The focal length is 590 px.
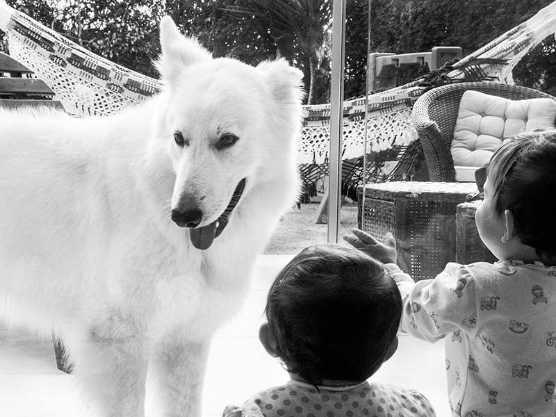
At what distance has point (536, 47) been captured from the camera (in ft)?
7.23

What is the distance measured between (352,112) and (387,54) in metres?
0.26

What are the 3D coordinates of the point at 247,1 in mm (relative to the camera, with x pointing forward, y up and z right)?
(1773, 627, -91)

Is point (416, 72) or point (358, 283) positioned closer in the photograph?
point (358, 283)

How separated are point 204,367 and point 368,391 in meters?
0.77

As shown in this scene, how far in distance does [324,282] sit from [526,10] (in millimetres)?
1877

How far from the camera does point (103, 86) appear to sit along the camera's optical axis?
5.26ft

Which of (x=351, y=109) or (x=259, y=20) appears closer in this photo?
(x=259, y=20)

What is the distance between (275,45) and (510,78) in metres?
0.96

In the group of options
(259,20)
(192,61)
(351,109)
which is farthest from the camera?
(351,109)

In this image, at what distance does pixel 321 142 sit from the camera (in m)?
2.07

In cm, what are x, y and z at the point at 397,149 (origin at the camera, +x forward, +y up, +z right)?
(232, 24, 47)

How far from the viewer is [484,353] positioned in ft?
3.33

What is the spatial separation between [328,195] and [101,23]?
1009 mm

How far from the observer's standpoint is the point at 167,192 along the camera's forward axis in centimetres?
132

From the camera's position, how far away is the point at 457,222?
7.83 feet

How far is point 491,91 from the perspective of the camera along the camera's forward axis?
220 cm

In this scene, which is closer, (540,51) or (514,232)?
(514,232)

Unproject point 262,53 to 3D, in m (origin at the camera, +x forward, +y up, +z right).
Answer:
(1.79, 0.47, -0.05)

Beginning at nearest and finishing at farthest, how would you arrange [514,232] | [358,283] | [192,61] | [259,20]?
1. [358,283]
2. [514,232]
3. [192,61]
4. [259,20]

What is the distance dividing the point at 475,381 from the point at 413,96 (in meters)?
1.42

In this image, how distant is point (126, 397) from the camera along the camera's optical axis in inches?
52.2

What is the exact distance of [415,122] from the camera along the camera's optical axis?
7.31 feet
